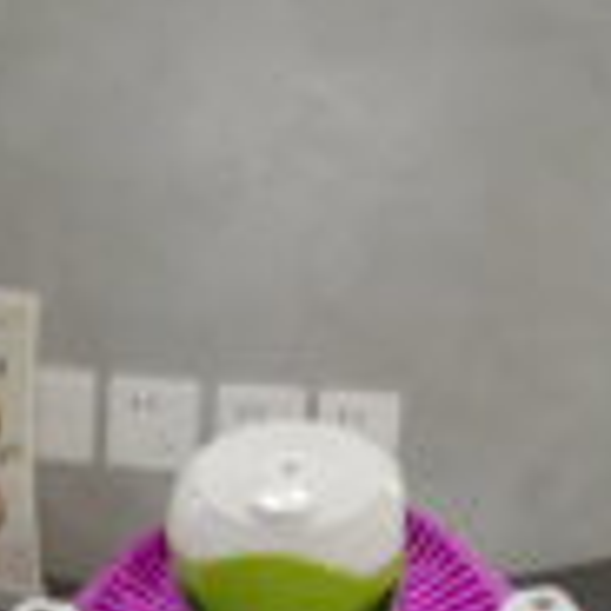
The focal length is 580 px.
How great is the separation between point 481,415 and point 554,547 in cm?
22.9

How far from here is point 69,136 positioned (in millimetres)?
526

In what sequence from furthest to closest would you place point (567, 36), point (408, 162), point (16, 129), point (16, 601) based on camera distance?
point (567, 36)
point (408, 162)
point (16, 129)
point (16, 601)

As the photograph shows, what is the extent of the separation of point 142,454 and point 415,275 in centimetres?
33.1

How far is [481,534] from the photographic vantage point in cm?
62.3

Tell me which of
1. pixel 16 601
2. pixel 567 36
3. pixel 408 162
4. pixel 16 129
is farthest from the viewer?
pixel 567 36

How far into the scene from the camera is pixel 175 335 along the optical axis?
55.0 cm

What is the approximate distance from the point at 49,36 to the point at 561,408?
711 millimetres

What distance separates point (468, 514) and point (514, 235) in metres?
0.32

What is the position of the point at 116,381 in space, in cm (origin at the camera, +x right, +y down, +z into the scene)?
(-18.1, 7.4, 53.7)

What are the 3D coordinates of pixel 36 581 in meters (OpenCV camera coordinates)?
(-0.255, 0.270, 0.471)

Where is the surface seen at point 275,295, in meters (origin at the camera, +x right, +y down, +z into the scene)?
(-0.029, -0.010, 0.569)

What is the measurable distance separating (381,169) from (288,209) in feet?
0.35

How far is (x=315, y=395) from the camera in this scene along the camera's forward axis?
577 millimetres

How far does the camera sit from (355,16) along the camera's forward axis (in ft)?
1.91

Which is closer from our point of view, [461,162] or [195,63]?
[195,63]

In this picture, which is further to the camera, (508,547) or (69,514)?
(508,547)

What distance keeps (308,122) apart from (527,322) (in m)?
0.33

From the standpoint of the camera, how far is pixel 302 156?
0.57m

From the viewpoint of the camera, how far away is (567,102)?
0.64m

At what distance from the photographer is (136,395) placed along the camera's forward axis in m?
0.54

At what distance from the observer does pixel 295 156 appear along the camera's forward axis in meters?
0.57

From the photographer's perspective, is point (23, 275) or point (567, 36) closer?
point (23, 275)
